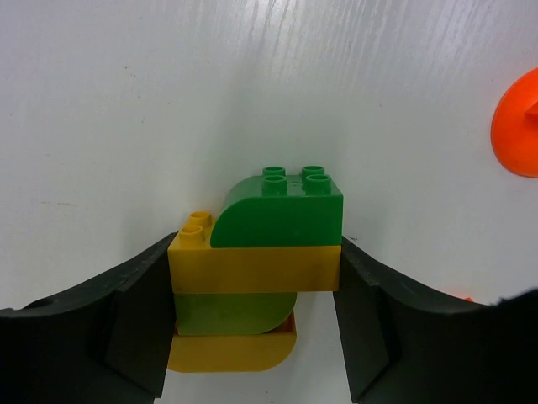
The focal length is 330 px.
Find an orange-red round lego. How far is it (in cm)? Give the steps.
Pixel: (514, 125)
Edge pixels: (514, 83), (514, 172)
Size in pixels = 172 - 83 = 89 px
True size ≈ 3.7 cm
Depth = focal length · true size / size in pixels = 330 · 3.7 / 89 = 13.7 cm
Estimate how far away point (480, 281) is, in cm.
16.0
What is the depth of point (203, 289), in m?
0.123
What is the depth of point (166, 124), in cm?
13.6
